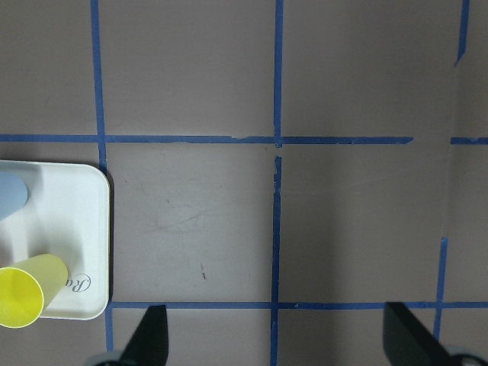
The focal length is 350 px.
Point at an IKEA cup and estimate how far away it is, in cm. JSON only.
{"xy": [26, 295], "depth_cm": 46.9}
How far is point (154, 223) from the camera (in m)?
0.49
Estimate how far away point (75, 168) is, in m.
0.48
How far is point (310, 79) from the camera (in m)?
0.47
